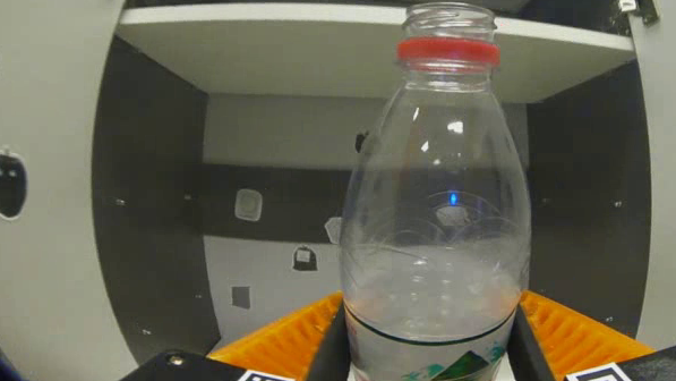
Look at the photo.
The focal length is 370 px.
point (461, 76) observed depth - 8 cm.
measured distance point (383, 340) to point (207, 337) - 47 cm.
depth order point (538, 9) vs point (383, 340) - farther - Point (538, 9).
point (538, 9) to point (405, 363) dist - 50 cm.
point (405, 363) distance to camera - 10 cm.
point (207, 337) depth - 47 cm.
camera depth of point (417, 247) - 9 cm.
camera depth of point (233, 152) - 50 cm.
